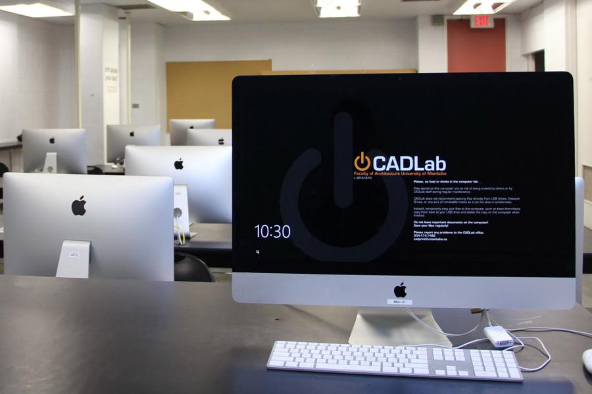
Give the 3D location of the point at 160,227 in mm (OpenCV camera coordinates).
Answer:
(-369, 83, 1541)

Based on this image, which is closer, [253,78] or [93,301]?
[253,78]

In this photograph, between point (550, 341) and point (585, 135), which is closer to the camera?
point (550, 341)

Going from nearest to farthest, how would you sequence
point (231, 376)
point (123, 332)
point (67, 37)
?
point (231, 376) → point (123, 332) → point (67, 37)

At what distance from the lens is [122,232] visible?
5.11ft

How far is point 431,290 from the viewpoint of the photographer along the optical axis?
3.62 feet

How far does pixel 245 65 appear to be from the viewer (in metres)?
9.59

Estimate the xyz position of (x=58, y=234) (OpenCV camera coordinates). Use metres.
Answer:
(-0.67, 0.10, 1.59)

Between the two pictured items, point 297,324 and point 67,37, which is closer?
point 297,324

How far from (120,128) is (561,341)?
4.62m

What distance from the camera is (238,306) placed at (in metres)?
1.37

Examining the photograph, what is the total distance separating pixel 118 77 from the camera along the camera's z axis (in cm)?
827

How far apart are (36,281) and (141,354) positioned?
63cm

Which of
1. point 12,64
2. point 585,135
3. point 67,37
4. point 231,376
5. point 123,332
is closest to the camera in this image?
point 231,376

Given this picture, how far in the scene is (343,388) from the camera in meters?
0.94

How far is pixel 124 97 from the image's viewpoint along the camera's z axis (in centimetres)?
853

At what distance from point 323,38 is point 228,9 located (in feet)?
5.96

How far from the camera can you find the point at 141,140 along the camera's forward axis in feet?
16.3

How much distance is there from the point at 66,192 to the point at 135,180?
0.68ft

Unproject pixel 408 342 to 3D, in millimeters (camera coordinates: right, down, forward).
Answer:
(222, 288, 1117)

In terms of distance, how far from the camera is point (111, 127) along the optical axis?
5172mm

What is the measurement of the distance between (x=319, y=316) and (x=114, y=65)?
25.0ft

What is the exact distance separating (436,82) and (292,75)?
0.95 ft
